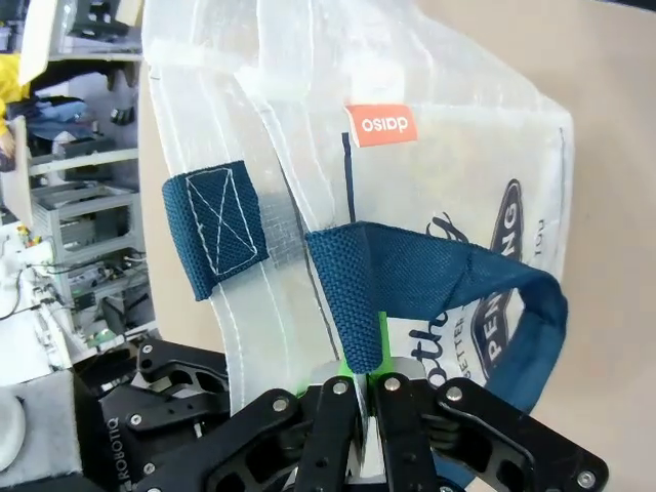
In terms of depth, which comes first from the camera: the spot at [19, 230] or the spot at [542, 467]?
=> Weighing the spot at [19, 230] against the spot at [542, 467] for camera distance, the nearer is the spot at [542, 467].
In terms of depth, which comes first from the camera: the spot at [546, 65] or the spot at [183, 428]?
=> Weighing the spot at [546, 65] against the spot at [183, 428] for camera distance, the nearer is the spot at [183, 428].
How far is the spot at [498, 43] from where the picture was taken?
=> The camera sees the spot at [498, 43] at a depth of 287 millimeters.
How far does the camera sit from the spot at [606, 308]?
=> The estimated depth of the spot at [606, 308] from the camera is 289 millimeters.
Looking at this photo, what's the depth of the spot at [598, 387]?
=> The camera sees the spot at [598, 387] at a depth of 304 millimeters.
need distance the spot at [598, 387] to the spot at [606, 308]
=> The distance of the spot at [598, 387] from the spot at [606, 308] is about 92 millimeters.
